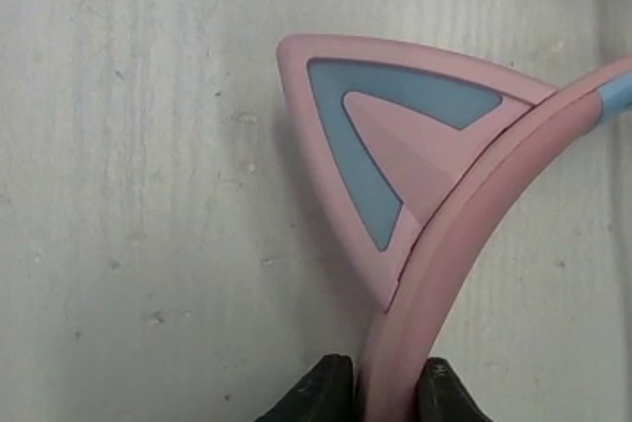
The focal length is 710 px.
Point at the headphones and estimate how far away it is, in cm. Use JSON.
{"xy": [424, 141], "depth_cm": 13.2}
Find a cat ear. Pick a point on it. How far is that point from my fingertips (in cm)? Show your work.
Where the fingertips would meet: at (382, 373), depth: about 14.9 cm
Cat ear: at (395, 119), depth: about 13.1 cm
Ahead = object depth - fingertip depth = 13.1 - 14.9 = -1.8 cm
Right of the fingertips: about 0.3 cm
Down from the fingertips: about -4.9 cm
Distance = sqrt(ahead^2 + right^2 + down^2) = sqrt((-1.8)^2 + 0.3^2 + (-4.9)^2) = 5.2 cm
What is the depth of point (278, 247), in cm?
13.9
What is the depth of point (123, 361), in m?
0.130
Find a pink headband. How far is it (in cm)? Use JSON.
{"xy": [454, 177], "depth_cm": 13.2}
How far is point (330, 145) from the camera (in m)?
0.129
